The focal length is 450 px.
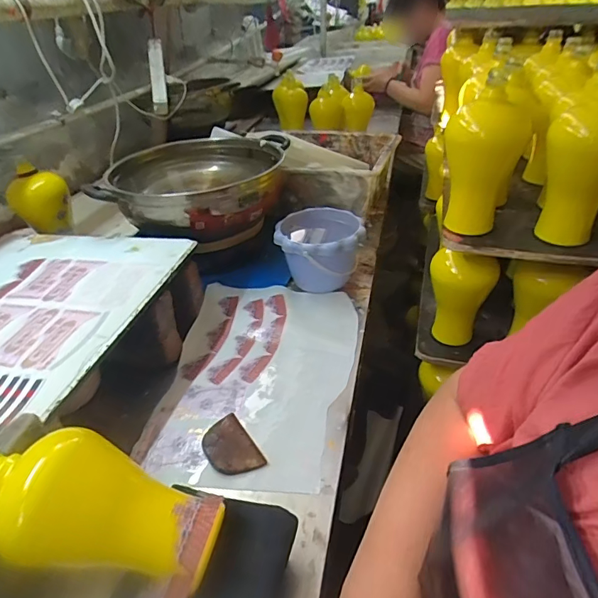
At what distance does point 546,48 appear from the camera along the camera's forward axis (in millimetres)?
949

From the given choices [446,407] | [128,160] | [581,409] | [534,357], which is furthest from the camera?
[128,160]

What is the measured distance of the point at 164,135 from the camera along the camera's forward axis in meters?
1.55

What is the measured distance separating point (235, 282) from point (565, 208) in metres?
0.57

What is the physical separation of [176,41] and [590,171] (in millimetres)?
1433

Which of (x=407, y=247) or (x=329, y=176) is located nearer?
(x=329, y=176)

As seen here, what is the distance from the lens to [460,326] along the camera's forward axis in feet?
2.49

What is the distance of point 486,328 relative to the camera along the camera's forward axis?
2.814 feet

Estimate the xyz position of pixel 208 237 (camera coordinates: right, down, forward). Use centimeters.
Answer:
(-17.1, -11.7, 84.6)

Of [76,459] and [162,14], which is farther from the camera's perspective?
[162,14]

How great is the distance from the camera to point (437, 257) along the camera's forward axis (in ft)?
2.46

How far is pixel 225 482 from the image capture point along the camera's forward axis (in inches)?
20.56

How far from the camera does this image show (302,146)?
1.16 metres

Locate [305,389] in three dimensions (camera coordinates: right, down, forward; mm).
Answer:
(10, 130, 646)

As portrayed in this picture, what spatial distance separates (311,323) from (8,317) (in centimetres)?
45.2

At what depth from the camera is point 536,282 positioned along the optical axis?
0.68m

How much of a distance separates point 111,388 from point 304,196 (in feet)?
2.23

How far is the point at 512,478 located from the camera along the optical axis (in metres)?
0.26

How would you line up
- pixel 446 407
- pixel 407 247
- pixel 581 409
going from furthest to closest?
pixel 407 247, pixel 446 407, pixel 581 409

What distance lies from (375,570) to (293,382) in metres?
0.33

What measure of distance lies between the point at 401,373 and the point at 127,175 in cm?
90.8

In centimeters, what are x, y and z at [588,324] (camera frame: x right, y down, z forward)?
(15.9, 1.4, 24.6)

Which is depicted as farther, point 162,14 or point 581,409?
point 162,14
